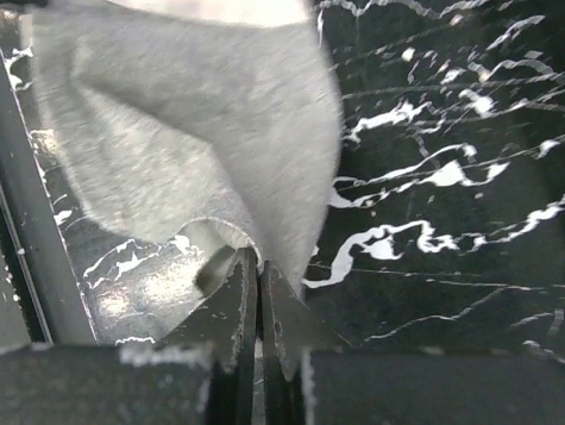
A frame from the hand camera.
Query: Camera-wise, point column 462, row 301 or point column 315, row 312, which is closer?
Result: point column 315, row 312
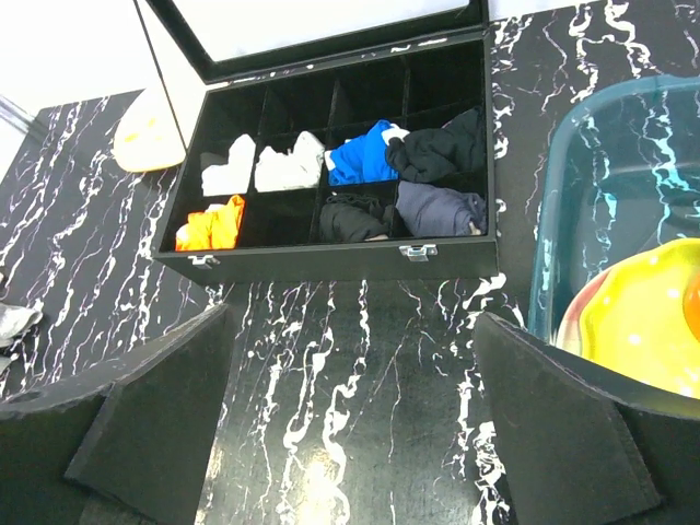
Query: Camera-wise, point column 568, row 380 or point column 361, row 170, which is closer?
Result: point column 568, row 380
